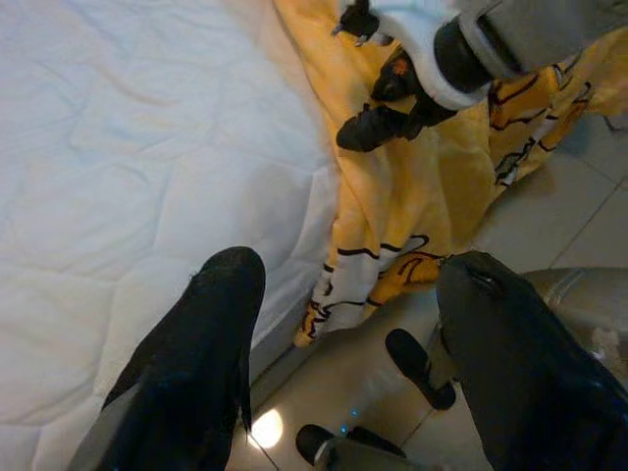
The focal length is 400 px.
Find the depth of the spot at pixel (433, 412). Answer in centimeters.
84.8 cm
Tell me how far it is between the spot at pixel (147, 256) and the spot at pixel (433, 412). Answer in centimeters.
73.9 cm
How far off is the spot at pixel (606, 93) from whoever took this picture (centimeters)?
71.1 cm
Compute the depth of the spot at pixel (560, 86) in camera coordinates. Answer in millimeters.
513 mm
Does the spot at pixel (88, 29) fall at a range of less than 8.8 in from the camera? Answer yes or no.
no
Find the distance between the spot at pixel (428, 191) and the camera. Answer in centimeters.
43.1 cm
